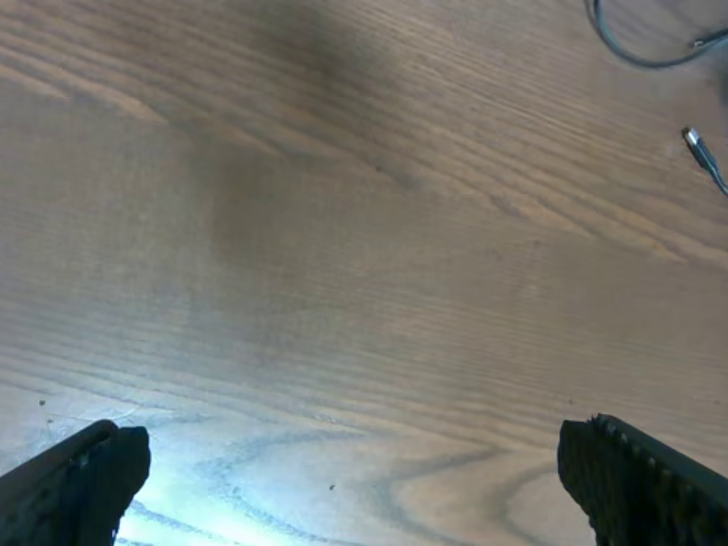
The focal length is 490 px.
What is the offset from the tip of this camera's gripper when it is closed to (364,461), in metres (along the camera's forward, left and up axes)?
(0.247, -0.002, -0.098)

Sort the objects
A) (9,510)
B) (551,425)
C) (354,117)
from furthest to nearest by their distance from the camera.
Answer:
1. (551,425)
2. (354,117)
3. (9,510)

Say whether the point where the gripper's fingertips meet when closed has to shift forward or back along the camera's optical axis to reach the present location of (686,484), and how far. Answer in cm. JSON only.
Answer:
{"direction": "back", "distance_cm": 2.8}

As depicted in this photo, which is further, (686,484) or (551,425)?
(551,425)

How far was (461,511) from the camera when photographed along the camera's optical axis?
14.20 inches

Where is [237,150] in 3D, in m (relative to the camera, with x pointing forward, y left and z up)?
(0.335, 0.087, 0.083)

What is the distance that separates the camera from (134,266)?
0.31 metres

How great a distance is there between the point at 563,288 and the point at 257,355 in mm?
249

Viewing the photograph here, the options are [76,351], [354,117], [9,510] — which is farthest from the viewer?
[354,117]

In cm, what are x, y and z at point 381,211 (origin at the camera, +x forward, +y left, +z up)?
(36.2, -1.2, 4.5)

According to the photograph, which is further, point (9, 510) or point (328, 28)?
point (328, 28)

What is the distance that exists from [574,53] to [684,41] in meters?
0.13

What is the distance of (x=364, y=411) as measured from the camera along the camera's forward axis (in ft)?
1.13

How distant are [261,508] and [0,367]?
0.591 ft

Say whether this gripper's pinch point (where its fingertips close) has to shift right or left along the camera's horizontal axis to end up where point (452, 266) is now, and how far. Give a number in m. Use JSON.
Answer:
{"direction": "right", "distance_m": 0.069}

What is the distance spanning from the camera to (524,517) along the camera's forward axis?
37.5 centimetres

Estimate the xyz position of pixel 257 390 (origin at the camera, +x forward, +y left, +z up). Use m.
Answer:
(0.326, 0.071, -0.078)

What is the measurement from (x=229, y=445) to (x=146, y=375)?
69mm

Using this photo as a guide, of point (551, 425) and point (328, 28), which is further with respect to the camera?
point (551, 425)

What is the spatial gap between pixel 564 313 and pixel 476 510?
168 mm

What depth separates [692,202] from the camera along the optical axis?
0.45 metres

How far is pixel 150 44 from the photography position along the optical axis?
324 millimetres

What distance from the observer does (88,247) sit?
11.92 inches

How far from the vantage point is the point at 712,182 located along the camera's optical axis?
461 millimetres

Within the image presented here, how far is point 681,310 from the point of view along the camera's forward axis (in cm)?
43.7

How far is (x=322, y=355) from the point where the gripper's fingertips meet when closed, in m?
0.25

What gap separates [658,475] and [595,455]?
0.01m
